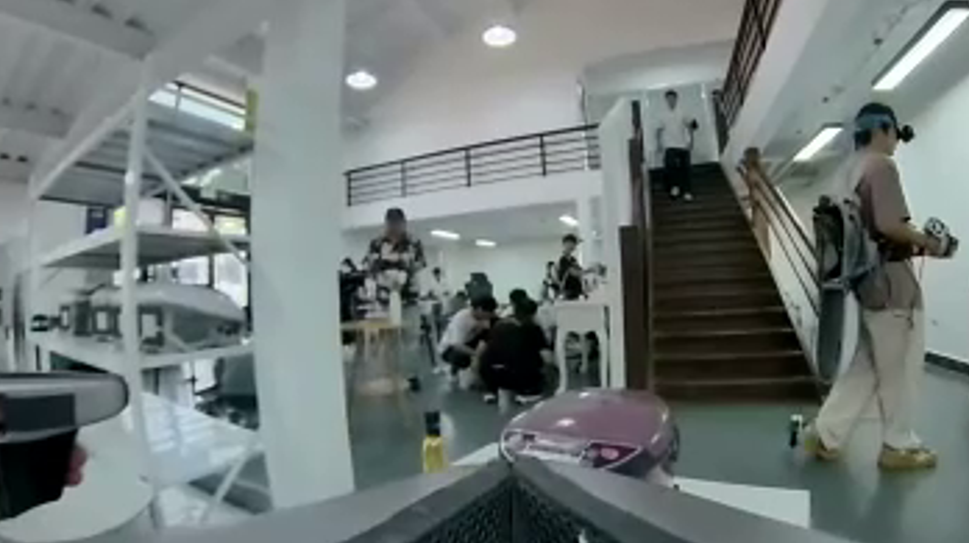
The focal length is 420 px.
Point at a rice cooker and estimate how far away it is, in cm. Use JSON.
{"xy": [588, 435], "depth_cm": 57.8}
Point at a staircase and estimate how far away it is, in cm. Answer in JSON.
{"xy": [719, 285], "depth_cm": 377.8}
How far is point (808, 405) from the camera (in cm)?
238.6
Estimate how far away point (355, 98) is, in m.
8.489
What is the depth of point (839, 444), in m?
1.669
